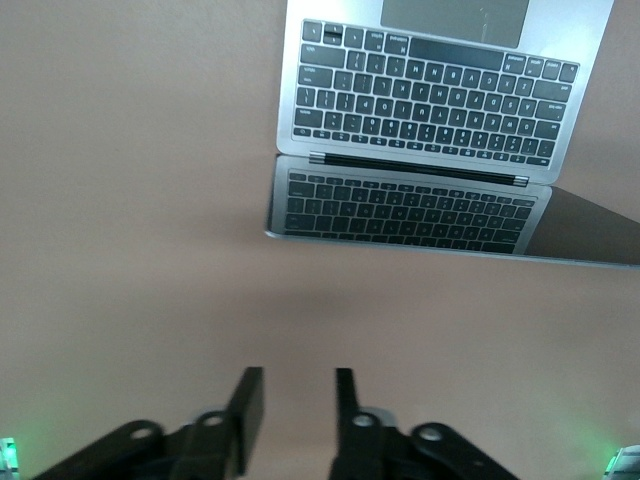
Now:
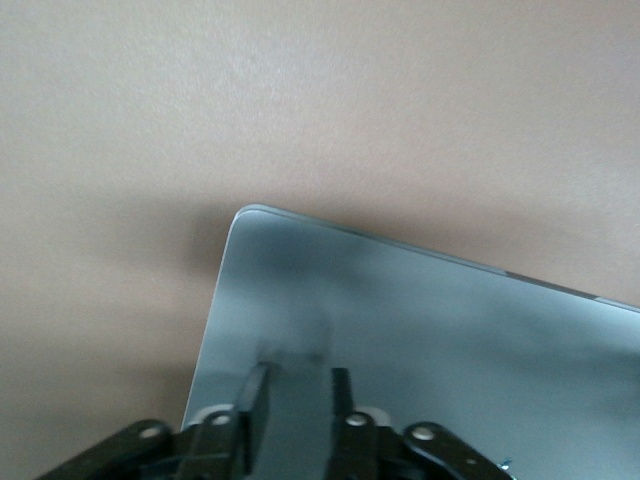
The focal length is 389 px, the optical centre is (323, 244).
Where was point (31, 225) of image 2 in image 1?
out of view
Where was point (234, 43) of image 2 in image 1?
out of view
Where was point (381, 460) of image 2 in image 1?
on the gripper
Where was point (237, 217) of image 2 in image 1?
out of view
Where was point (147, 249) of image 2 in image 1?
out of view
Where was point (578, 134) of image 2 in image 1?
out of view
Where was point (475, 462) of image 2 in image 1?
on the gripper
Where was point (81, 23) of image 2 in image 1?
out of view
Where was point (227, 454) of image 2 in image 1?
on the gripper
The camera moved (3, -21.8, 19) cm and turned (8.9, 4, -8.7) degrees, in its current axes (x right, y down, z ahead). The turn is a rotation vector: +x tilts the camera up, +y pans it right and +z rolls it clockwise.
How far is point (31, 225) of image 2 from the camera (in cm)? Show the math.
Same point in image 1: out of view, so can't triangulate
Depth by eye ≈ 15.5 cm
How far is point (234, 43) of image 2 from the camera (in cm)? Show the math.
Same point in image 1: out of view, so can't triangulate
Depth by eye ≈ 15.2 cm
